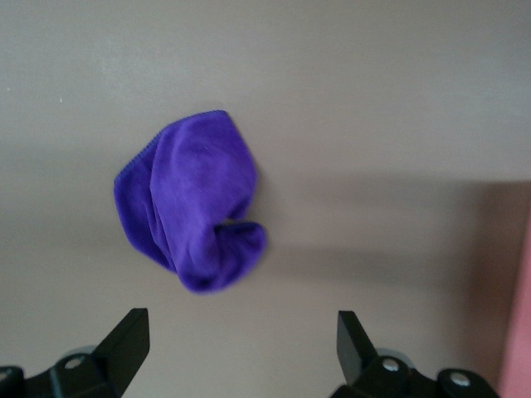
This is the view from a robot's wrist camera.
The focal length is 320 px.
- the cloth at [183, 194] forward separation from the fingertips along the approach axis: 0.125 m
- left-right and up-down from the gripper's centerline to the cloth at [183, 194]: 0.061 m to the left / 0.051 m up
